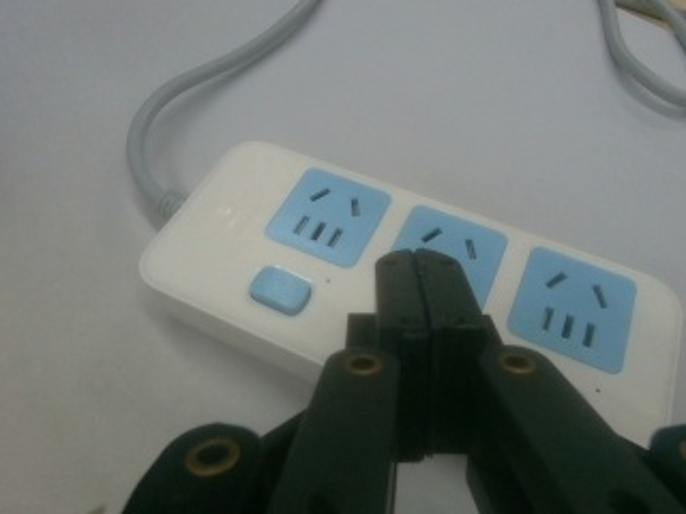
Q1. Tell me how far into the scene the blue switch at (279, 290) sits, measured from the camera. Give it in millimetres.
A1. 146

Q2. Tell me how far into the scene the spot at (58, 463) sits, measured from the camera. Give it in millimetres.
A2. 154

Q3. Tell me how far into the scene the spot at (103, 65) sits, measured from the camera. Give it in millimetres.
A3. 261

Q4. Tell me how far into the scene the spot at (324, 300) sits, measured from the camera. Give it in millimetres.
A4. 145

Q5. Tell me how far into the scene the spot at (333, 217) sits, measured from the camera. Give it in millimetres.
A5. 162

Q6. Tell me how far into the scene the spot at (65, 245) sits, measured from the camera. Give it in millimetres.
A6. 199

